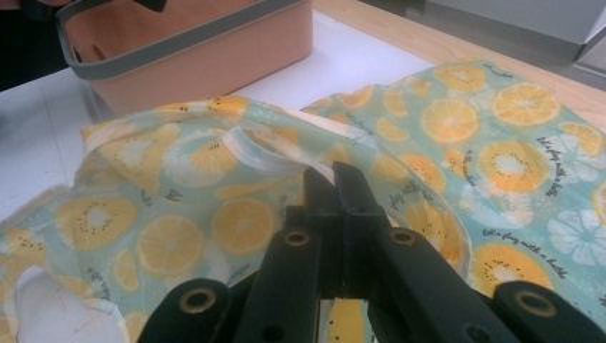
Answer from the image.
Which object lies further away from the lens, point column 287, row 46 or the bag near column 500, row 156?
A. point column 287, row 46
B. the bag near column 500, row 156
A.
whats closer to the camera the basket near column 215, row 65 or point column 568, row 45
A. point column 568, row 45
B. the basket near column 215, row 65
B.
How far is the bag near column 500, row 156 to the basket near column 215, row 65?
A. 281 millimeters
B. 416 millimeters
A.
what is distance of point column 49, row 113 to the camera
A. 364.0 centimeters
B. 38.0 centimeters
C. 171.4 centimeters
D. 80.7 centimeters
B.
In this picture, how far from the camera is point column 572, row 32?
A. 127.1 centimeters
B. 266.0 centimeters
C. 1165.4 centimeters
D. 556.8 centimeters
A.
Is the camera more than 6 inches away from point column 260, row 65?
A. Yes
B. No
A.
